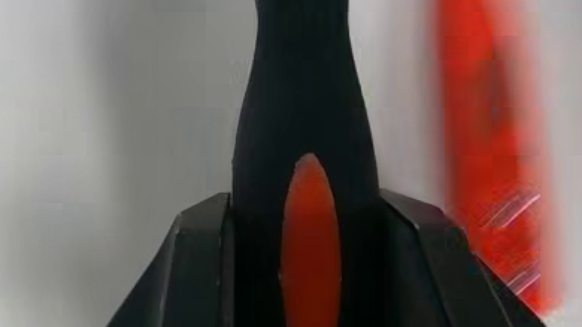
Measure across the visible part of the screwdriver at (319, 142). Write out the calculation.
Actual size ≈ 2.1 cm
Edges: (234, 144), (372, 141)
Size in pixels = sqrt((372 - 234)^2 + (144 - 141)^2) = 138 px
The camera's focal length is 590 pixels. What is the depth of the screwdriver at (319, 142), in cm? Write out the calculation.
Distance from the camera = focal length * actual size / size in pixels = 590 * 2.1 / 138 = 9.0 cm
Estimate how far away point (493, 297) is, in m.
0.067
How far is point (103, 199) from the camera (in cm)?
10.4
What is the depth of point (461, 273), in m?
0.070
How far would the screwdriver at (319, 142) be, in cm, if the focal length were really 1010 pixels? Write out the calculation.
Distance from the camera = focal length * actual size / size in pixels = 1010 * 2.1 / 138 = 15.4 cm
